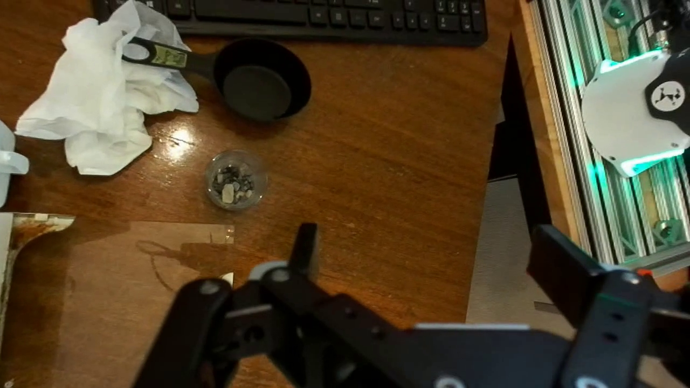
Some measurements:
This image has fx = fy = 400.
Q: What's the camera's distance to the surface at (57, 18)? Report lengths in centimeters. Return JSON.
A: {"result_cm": 34.6}
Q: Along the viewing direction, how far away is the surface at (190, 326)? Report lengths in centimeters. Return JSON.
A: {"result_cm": 9.3}
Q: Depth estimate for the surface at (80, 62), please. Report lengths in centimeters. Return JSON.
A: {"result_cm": 31.4}
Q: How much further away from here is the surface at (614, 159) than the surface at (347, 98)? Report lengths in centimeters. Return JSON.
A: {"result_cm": 15.0}
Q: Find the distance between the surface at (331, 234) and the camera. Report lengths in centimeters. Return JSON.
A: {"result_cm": 42.1}
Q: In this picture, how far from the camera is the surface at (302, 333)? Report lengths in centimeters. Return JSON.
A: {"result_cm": 9.8}
